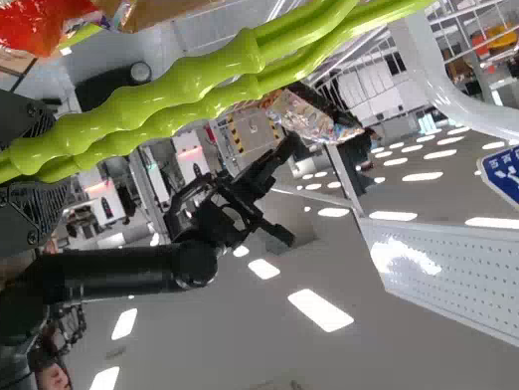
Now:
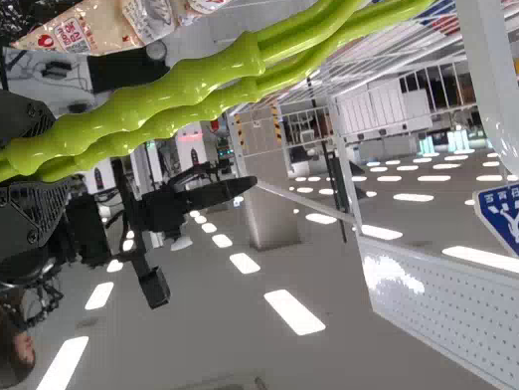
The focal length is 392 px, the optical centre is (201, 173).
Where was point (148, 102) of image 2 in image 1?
moved
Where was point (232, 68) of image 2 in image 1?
moved
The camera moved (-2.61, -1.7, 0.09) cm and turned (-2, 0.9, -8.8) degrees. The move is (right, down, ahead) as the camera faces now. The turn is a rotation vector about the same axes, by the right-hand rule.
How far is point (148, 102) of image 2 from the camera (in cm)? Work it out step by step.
Match in image 1: it moved, so can't triangulate
Depth ~ 14.0 cm
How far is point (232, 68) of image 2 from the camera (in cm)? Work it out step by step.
Match in image 1: it moved, so can't triangulate
Depth ~ 13.5 cm
